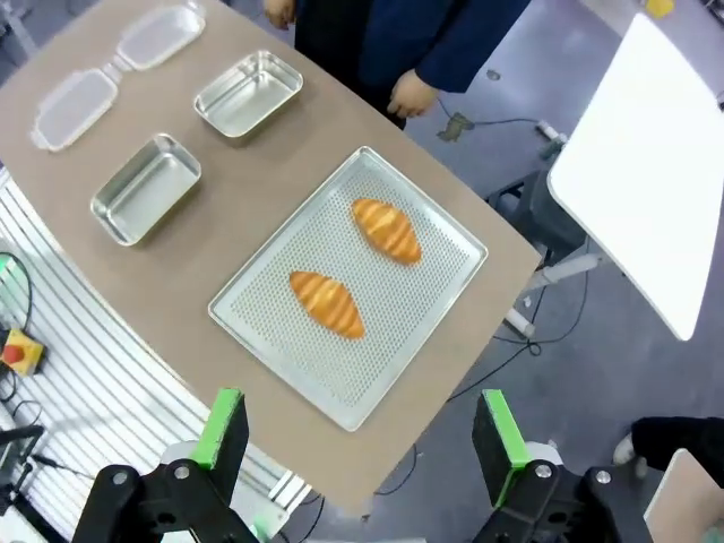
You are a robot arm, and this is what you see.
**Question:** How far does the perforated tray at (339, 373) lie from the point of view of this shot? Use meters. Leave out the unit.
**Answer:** 0.644

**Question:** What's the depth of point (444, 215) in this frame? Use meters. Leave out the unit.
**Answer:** 0.727

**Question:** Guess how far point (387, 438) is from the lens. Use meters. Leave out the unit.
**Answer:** 0.640

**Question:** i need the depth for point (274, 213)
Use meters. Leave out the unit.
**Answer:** 0.677

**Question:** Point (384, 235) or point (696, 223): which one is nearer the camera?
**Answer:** point (384, 235)

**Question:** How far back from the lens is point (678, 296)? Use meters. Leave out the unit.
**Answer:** 0.836

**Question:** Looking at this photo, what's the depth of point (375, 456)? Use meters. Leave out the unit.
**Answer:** 0.630

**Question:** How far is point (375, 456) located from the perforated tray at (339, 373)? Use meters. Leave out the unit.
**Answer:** 0.151

